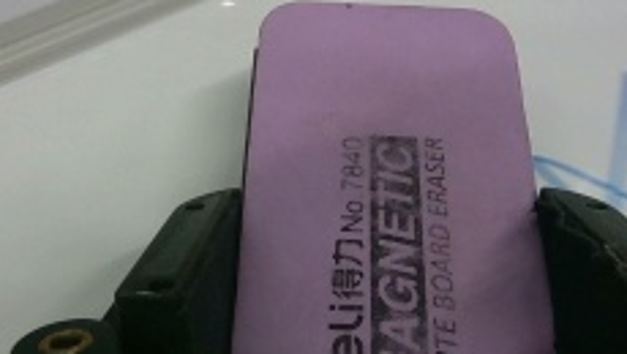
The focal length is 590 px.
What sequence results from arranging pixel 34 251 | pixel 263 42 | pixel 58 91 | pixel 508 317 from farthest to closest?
pixel 58 91
pixel 34 251
pixel 263 42
pixel 508 317

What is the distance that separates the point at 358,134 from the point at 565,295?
3.9 centimetres

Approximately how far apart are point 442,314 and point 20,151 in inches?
4.17

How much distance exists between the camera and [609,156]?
0.137 m

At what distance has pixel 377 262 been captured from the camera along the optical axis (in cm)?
8.5

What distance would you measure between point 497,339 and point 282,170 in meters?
0.040

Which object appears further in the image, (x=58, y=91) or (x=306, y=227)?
(x=58, y=91)

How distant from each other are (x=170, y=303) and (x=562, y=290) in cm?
5.3

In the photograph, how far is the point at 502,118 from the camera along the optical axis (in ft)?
0.322

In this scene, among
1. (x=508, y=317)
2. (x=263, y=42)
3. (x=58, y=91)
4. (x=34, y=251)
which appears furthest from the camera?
(x=58, y=91)

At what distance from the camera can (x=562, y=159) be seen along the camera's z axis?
13.7 cm

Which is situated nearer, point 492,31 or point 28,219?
point 492,31

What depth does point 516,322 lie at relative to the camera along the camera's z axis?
0.082 m

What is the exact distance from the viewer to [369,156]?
9.4 cm

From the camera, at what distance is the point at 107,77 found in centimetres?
14.8

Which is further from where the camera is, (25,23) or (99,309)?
(25,23)

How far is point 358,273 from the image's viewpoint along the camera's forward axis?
0.084 meters

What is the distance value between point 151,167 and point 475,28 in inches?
3.00

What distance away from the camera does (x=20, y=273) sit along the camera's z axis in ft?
0.408

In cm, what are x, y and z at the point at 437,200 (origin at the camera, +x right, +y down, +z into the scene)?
(1.9, 0.4, 9.0)

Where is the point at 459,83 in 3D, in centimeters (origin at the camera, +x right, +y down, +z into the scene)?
(2.5, -1.6, 10.1)

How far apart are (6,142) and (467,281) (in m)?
0.111

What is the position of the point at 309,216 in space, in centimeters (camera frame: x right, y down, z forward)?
(0.0, 0.6, 8.9)
